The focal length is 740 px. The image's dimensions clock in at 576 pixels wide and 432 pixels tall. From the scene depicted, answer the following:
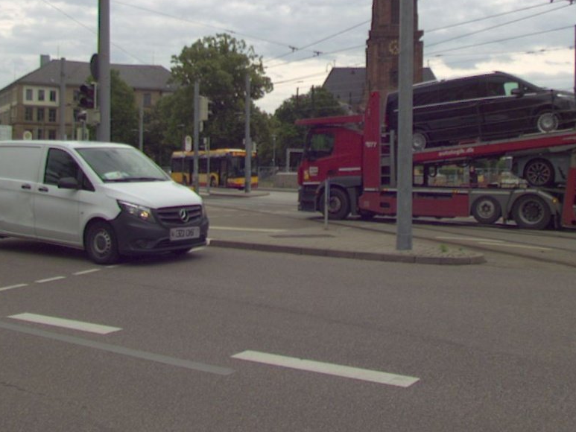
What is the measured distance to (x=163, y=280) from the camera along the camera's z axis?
32.3ft

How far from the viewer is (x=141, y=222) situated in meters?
11.4

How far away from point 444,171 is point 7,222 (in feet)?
44.0

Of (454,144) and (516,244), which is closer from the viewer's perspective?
(516,244)

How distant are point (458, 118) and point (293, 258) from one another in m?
9.06

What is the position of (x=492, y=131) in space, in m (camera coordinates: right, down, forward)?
(5.18, -2.09, 18.82)

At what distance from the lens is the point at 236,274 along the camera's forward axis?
33.9 feet

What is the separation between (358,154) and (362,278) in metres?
11.2

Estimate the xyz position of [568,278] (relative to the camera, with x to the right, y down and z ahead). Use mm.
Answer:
(3593, 769, 9687)

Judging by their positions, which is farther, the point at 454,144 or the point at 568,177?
the point at 454,144

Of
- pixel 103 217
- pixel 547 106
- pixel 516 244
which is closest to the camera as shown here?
pixel 103 217

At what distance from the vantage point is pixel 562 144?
58.6ft

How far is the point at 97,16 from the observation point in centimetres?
1585

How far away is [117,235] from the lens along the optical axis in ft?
36.7

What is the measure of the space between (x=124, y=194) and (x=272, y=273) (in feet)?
9.23

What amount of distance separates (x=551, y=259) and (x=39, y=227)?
8150mm

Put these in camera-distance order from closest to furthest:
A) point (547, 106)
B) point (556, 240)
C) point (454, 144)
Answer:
point (556, 240)
point (547, 106)
point (454, 144)

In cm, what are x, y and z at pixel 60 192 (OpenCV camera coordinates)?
(-357, -36, 1159)

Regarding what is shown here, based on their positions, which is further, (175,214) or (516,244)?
(516,244)

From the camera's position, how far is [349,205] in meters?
20.9

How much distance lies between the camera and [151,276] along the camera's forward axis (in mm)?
10115

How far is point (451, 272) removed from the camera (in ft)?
34.5

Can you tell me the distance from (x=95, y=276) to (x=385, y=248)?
476 centimetres
